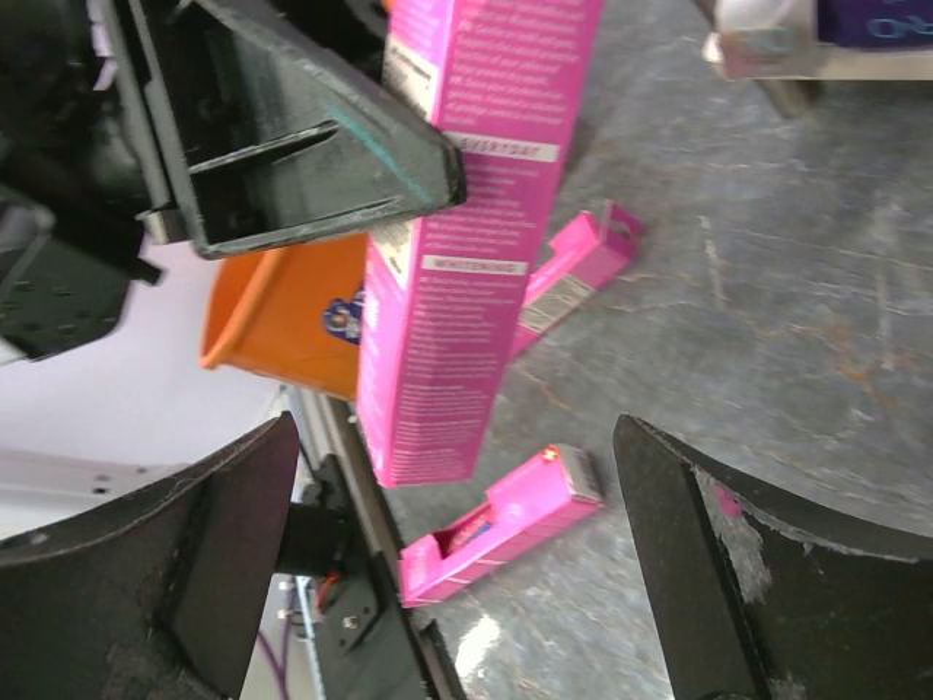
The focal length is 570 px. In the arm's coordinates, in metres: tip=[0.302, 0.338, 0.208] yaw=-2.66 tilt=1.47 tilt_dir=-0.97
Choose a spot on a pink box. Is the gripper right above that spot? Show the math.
Pink box: at (551, 492)
Going straight down, the gripper lands at: (764, 546)
Error right in the image ≈ -0.099 m
Error up in the image ≈ 0.044 m
Image right, in the arm's axes = (cos(yaw), sin(yaw)) = (cos(-2.66), sin(-2.66)) = (-0.886, -0.463)
Image up, in the arm's axes = (-sin(yaw), cos(yaw)) = (0.463, -0.886)
Move = error right × image right + error up × image up = -0.099 × (-0.886, -0.463) + 0.044 × (0.463, -0.886) = (0.108, 0.007) m
Goal = tip + move = (0.302, 0.338) + (0.108, 0.007) = (0.410, 0.345) m
Length of the move = √(0.108² + 0.007²) = 0.108 m
Lined up (within 0.02 m)? 0.108 ≥ 0.02, so no
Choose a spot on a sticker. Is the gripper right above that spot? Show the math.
Sticker: at (569, 292)
Going straight down, the gripper lands at: (764, 546)
Error right in the image ≈ -0.076 m
Error up in the image ≈ 0.181 m
Image right, in the arm's axes = (cos(yaw), sin(yaw)) = (cos(-2.66), sin(-2.66)) = (-0.886, -0.463)
Image up, in the arm's axes = (-sin(yaw), cos(yaw)) = (0.463, -0.886)
Move = error right × image right + error up × image up = -0.076 × (-0.886, -0.463) + 0.181 × (0.463, -0.886) = (0.151, -0.125) m
Goal = tip + move = (0.302, 0.338) + (0.151, -0.125) = (0.453, 0.213) m
Length of the move = √(0.151² + (-0.125)²) = 0.196 m
Lined up (within 0.02 m)? 0.196 ≥ 0.02, so no
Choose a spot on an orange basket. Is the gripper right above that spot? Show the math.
Orange basket: at (286, 305)
Going straight down, the gripper lands at: (764, 546)
Error right in the image ≈ -0.258 m
Error up in the image ≈ 0.207 m
Image right, in the arm's axes = (cos(yaw), sin(yaw)) = (cos(-2.66), sin(-2.66)) = (-0.886, -0.463)
Image up, in the arm's axes = (-sin(yaw), cos(yaw)) = (0.463, -0.886)
Move = error right × image right + error up × image up = -0.258 × (-0.886, -0.463) + 0.207 × (0.463, -0.886) = (0.324, -0.064) m
Goal = tip + move = (0.302, 0.338) + (0.324, -0.064) = (0.626, 0.274) m
Length of the move = √(0.324² + (-0.064)²) = 0.330 m
Lined up (within 0.02 m)? 0.330 ≥ 0.02, so no
